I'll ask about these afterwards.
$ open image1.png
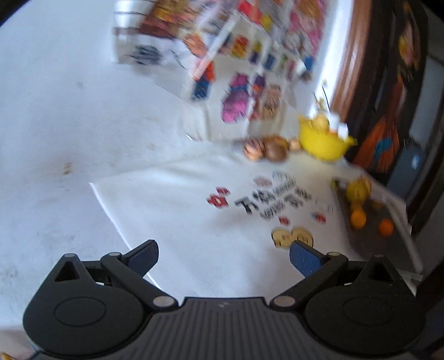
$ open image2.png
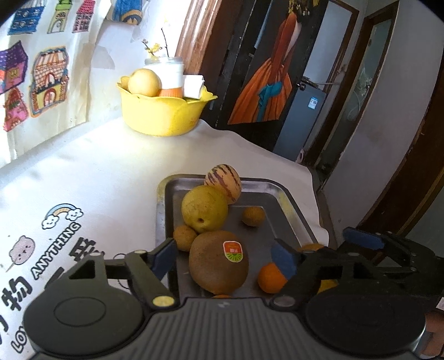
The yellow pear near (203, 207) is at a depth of 21.5 centimetres.
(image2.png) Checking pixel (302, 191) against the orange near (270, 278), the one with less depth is the orange near (270, 278).
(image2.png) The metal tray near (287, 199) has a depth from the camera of 31.8 centimetres.
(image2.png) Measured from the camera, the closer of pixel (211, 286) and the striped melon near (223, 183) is pixel (211, 286).
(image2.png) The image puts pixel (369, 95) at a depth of 112.2 centimetres.
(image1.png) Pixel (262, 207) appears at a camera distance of 32.7 centimetres.
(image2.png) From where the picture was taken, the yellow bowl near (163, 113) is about 34.4 centimetres away.
